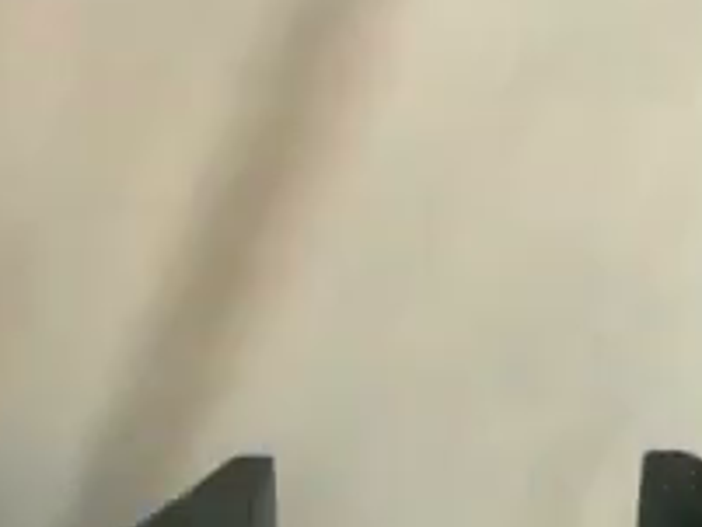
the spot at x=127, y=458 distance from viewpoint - 0.196 meters
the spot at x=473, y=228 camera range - 0.204 meters
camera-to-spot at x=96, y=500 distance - 0.196 meters
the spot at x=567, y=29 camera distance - 0.201 meters
